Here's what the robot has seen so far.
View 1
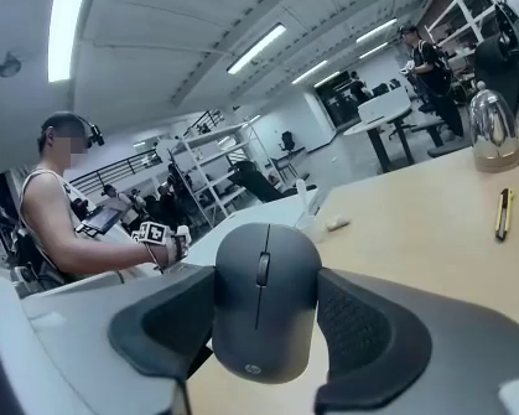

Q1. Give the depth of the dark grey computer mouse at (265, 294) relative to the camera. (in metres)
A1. 0.1 m

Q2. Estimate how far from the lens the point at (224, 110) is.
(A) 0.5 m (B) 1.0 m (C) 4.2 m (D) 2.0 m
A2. (C)

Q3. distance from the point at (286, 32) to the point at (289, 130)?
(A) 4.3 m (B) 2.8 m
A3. (B)

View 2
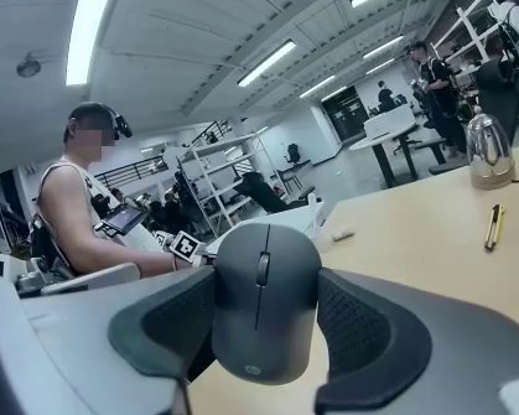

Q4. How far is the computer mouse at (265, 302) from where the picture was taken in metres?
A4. 0.1 m

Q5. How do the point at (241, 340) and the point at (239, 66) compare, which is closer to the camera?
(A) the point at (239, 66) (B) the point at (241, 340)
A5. (B)

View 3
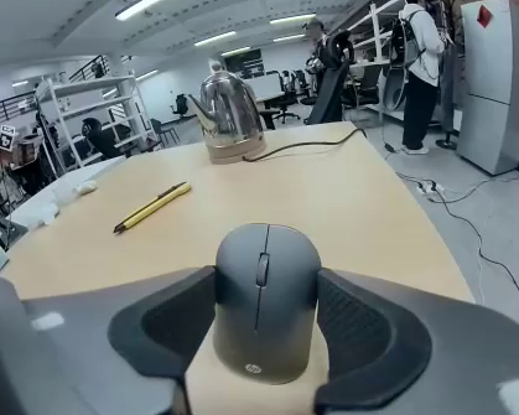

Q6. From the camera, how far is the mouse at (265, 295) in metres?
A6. 0.1 m

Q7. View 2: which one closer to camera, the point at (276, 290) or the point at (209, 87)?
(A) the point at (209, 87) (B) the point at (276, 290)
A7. (B)

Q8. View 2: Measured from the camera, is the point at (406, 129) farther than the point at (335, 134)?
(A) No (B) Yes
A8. (A)

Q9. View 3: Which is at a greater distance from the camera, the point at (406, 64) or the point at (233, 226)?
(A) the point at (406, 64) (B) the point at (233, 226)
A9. (A)

